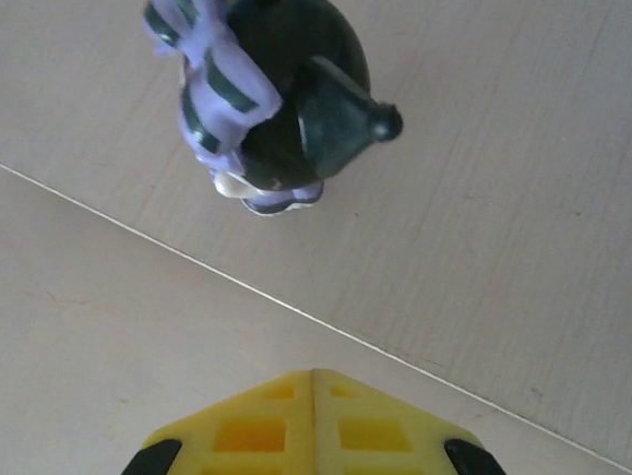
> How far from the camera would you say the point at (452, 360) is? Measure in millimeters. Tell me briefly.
Depth: 104 mm.
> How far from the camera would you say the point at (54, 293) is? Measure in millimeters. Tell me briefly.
Depth: 172 mm.
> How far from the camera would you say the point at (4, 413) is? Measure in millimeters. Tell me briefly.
Depth: 162 mm.
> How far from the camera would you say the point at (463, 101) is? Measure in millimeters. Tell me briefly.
Depth: 118 mm.
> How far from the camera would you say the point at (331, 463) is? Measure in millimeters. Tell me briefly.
Depth: 58 mm.
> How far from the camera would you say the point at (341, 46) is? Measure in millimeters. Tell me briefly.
Depth: 69 mm.
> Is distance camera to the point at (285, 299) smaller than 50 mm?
No
